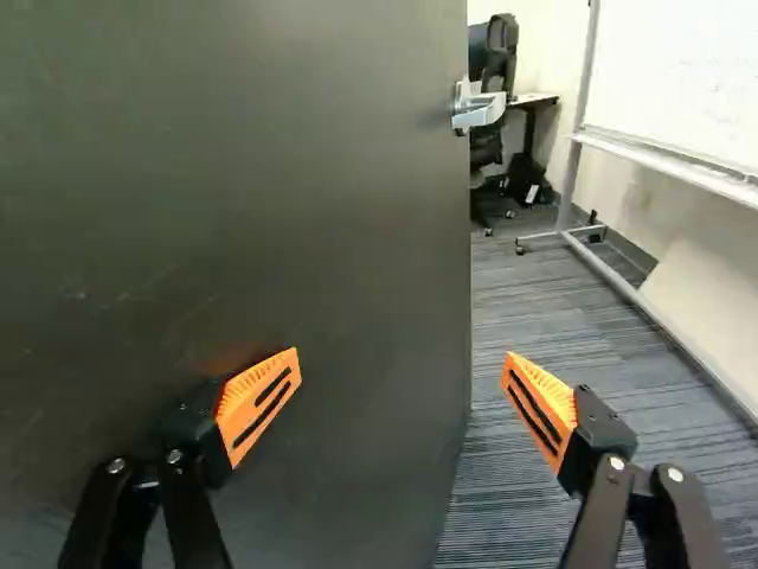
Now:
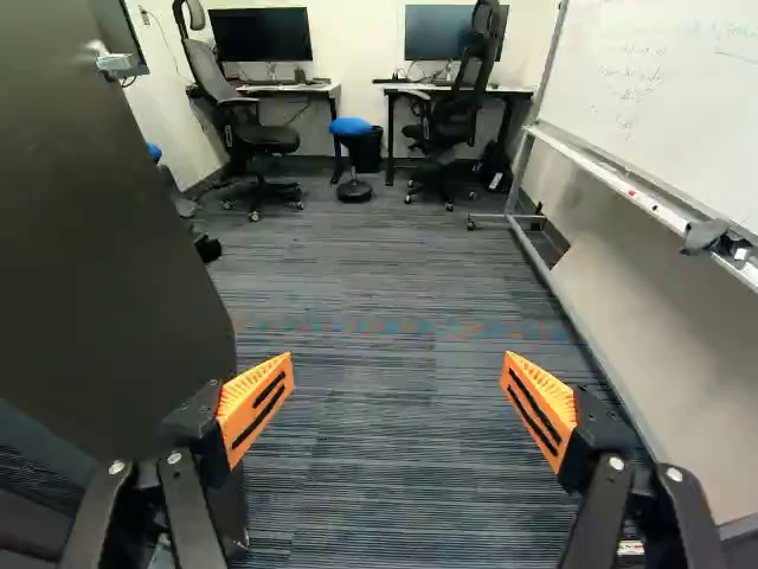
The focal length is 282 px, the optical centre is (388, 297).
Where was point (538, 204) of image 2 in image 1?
[591, 212]
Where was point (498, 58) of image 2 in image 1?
[515, 71]
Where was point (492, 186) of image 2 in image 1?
[528, 200]
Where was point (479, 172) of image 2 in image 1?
[507, 187]
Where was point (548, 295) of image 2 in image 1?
[644, 323]
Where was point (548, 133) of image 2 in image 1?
[604, 139]
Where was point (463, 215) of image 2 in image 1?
[507, 238]
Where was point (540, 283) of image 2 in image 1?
[629, 309]
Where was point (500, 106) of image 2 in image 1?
[521, 116]
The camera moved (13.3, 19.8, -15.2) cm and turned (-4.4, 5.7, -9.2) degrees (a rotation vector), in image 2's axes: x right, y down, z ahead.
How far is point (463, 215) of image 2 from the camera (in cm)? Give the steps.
In image 1: (507, 238)
Lens distortion: small
With the camera's turn undone = (507, 238) rotated by (4.4, -5.7, 9.2) degrees = (486, 235)
Disparity in x = 486 − 463 = 23 px
Pixels from centre = 486 − 388 = 98 px
Depth = (focal length × move right − pixels from centre × move ahead) / disparity = (282 × 13.3 − 98 × (-15.2)) / 23 = (3750.6 − (-1489.6)) / 23 = 5240.2 / 23 = 227.8 cm
